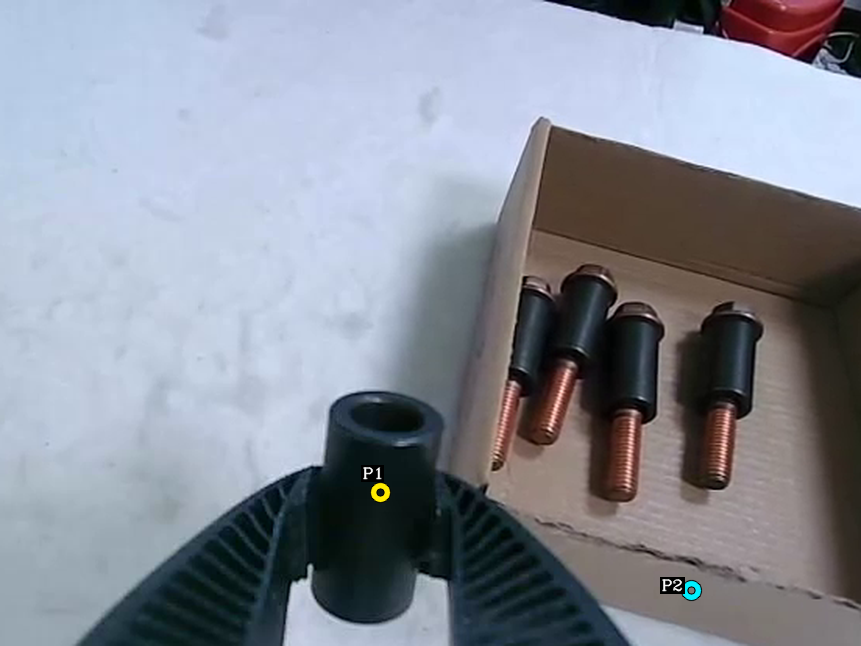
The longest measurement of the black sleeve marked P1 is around 0.042m.
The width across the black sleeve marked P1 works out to 0.020m.
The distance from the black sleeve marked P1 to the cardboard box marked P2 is 0.108m.
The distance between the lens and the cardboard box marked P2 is 0.183m.
